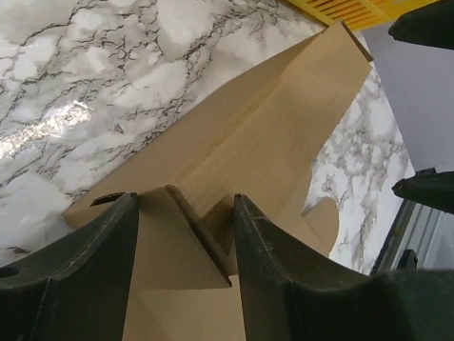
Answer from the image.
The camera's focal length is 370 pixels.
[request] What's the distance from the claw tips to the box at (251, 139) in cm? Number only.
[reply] 4.4
